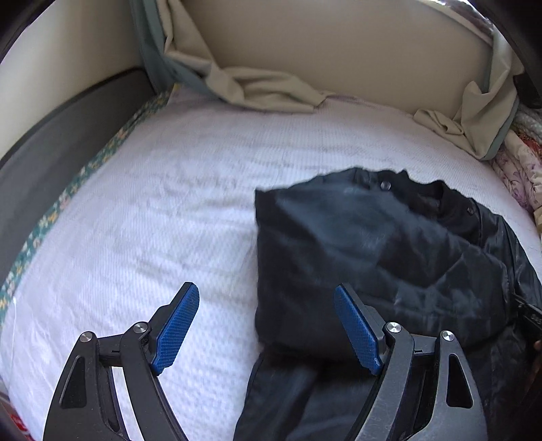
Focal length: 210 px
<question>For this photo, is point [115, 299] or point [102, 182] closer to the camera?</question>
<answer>point [115, 299]</answer>
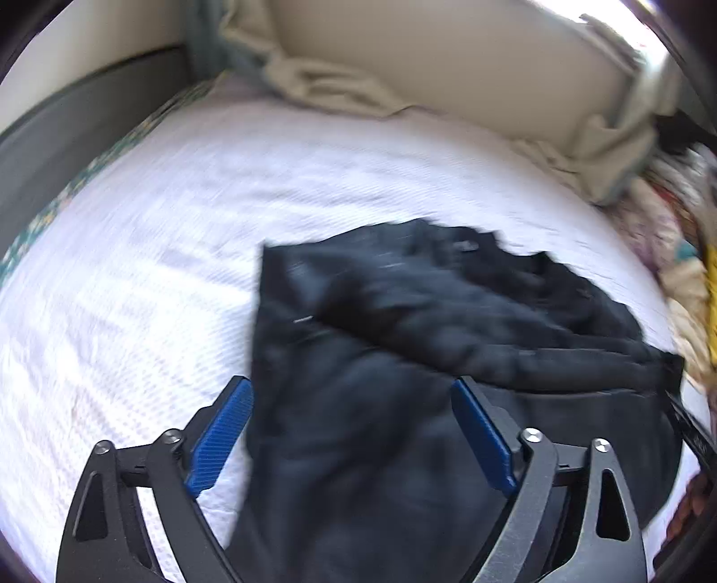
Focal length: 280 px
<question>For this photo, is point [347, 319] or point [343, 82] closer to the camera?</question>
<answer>point [347, 319]</answer>
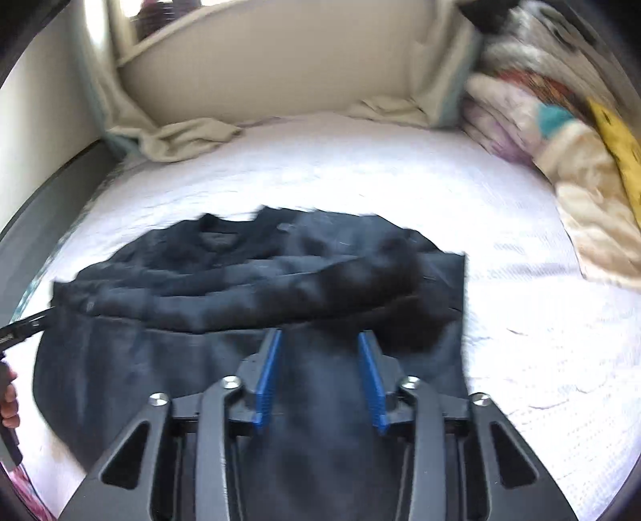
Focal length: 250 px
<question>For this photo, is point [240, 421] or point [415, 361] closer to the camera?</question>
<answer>point [240, 421]</answer>
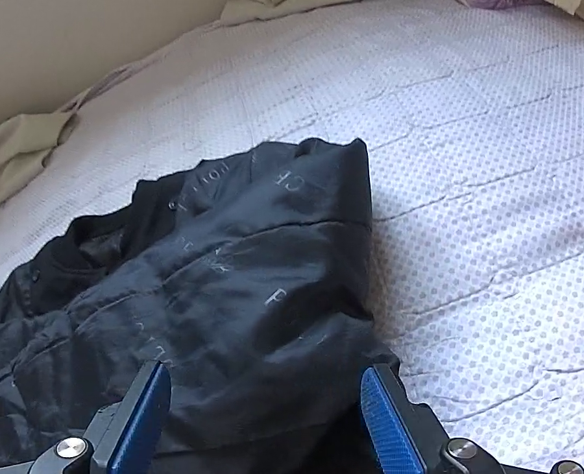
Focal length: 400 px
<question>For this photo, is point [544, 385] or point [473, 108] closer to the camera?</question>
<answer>point [544, 385]</answer>
